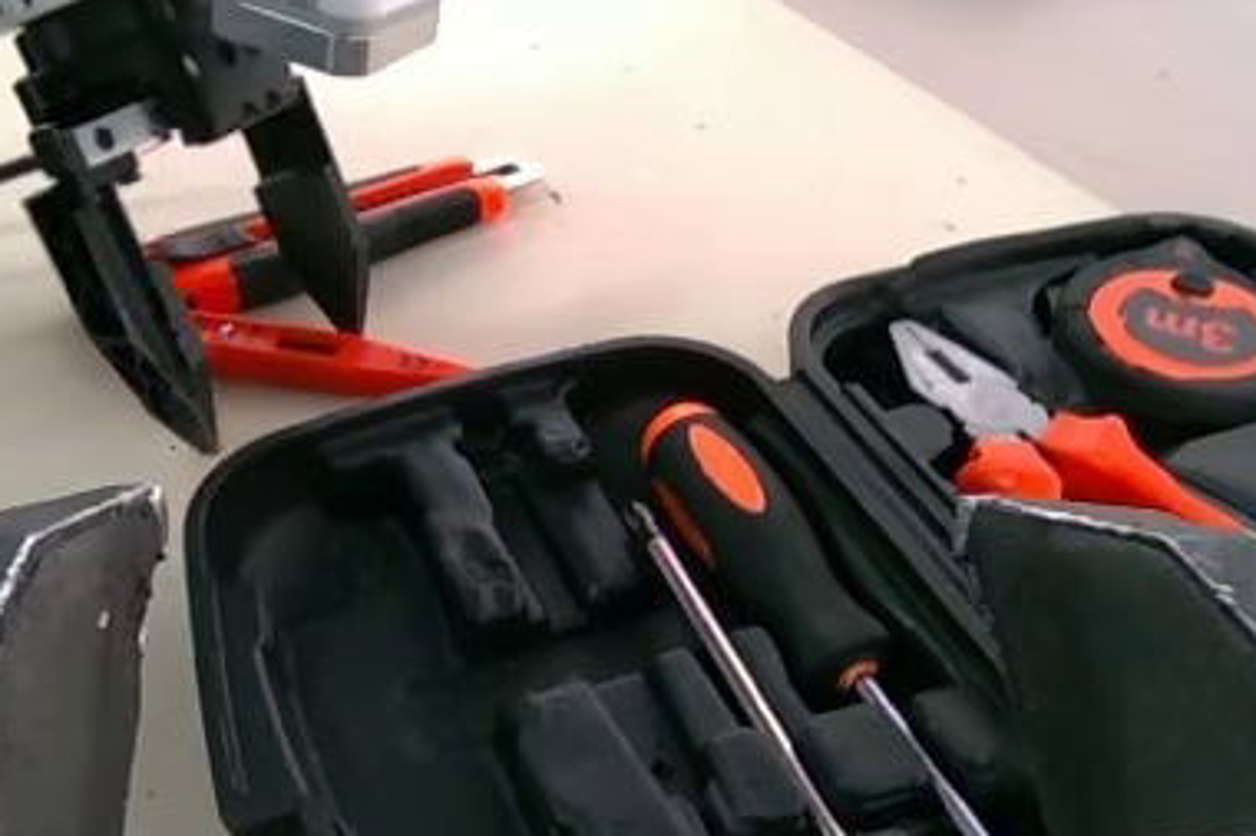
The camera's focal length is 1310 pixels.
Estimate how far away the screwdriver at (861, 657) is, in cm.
25.6
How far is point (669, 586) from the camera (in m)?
0.274
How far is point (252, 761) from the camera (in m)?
0.240
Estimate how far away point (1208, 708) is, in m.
0.071
